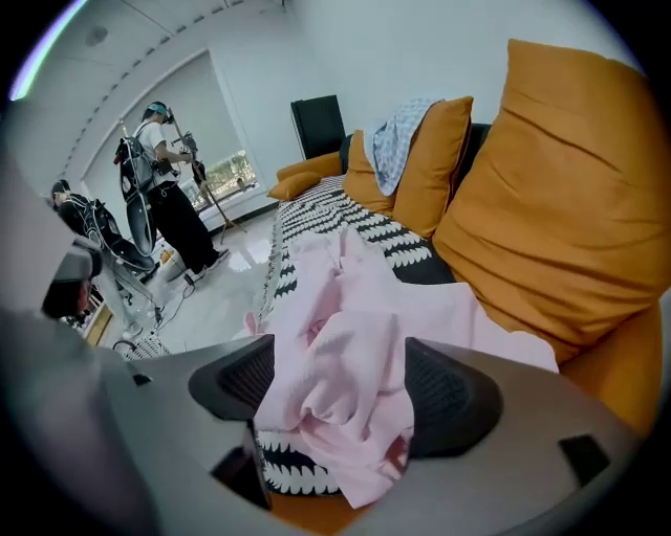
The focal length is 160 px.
**Question:** Compute the depth of pixel (401, 135) in camera coordinates.
1: 93.0 centimeters 2: 19.3 centimeters 3: 55.0 centimeters 4: 32.5 centimeters
**Answer:** 4

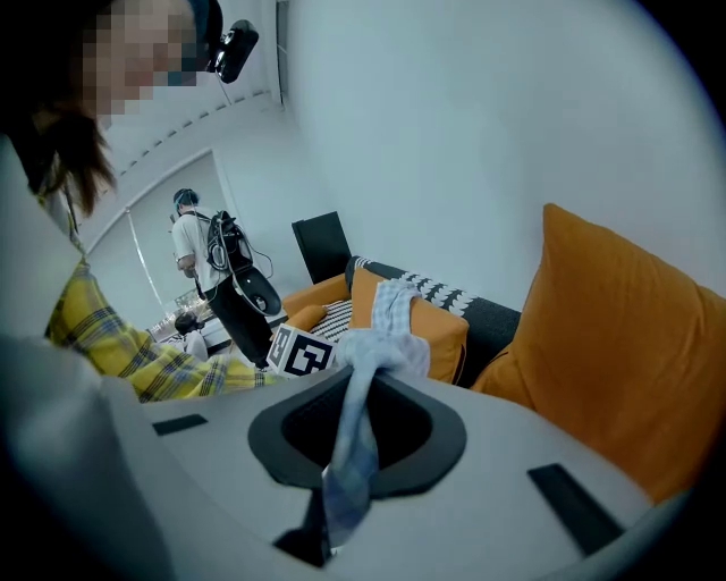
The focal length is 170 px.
**Question:** Compute the depth of pixel (264, 141) in camera coordinates.
1: 33.6 centimeters 2: 70.6 centimeters 3: 148.3 centimeters
**Answer:** 3

